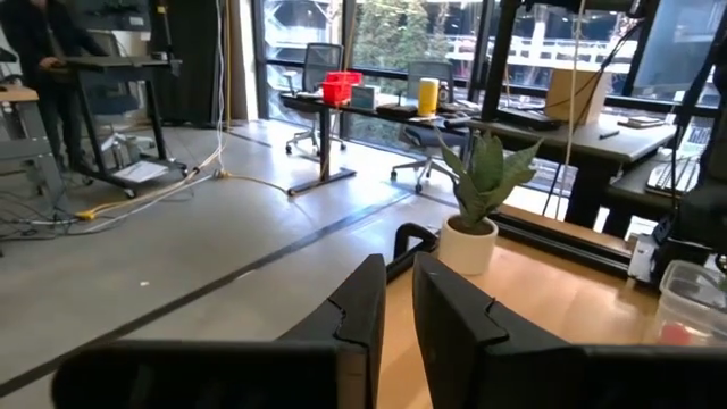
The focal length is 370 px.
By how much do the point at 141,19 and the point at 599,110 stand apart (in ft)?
9.81

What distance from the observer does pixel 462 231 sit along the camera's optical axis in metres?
0.64

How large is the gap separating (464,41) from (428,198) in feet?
4.93

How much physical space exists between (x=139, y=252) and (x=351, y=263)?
1.22 metres

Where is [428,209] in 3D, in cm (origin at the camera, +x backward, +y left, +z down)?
(-282.6, -47.4, 1.2)

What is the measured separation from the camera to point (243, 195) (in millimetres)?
2869

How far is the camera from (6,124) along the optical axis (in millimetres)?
2155

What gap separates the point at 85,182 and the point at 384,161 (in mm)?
2534

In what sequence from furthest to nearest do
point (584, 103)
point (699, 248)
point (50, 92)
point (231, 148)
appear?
point (231, 148) > point (50, 92) > point (584, 103) > point (699, 248)

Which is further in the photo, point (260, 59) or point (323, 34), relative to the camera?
point (260, 59)

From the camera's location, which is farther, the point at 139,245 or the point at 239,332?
the point at 139,245

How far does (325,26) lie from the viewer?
400.6 centimetres

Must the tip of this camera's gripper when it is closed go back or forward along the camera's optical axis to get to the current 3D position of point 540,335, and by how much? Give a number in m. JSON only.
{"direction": "back", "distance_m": 0.050}

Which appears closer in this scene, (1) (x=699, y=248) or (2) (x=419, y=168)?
(1) (x=699, y=248)

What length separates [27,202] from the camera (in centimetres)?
243.5

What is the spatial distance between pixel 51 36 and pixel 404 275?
326.7 centimetres

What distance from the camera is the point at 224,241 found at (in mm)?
2248

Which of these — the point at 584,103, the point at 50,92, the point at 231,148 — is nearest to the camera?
the point at 584,103

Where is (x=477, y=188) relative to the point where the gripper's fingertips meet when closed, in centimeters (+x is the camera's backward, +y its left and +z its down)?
(-47.7, -16.7, -5.1)

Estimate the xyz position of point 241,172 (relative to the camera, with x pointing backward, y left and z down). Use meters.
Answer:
(-3.287, 1.124, -0.322)

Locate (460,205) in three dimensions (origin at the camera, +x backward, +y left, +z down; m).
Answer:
(-0.623, -0.158, -0.005)

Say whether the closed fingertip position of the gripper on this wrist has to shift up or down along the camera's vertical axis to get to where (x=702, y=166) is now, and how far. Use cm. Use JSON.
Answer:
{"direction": "up", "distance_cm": 8.5}

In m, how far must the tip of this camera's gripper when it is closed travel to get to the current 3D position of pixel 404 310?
0.45

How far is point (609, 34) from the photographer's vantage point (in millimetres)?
2684

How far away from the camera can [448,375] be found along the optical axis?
0.240 ft

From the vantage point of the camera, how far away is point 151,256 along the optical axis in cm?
206.9

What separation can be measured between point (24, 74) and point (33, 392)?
7.937 ft
